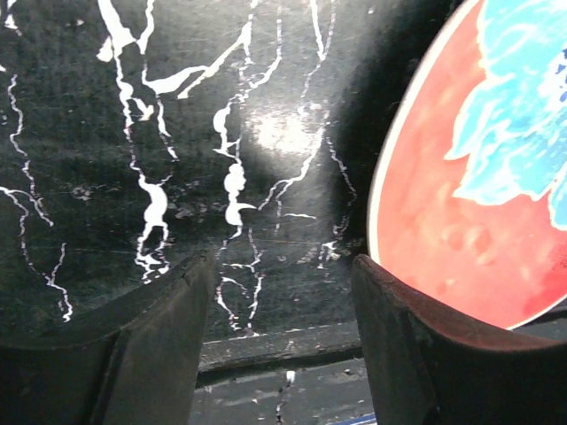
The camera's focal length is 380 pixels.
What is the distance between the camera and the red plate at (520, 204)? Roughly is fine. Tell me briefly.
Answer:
The depth is 9 inches.
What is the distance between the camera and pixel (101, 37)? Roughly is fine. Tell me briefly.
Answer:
The depth is 5 inches.
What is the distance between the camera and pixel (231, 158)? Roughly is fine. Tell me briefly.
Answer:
The depth is 6 inches.
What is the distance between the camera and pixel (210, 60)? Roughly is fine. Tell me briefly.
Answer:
The depth is 6 inches.
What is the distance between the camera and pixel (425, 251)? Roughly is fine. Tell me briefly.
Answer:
The depth is 8 inches.
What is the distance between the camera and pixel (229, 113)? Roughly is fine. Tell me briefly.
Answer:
The depth is 6 inches.
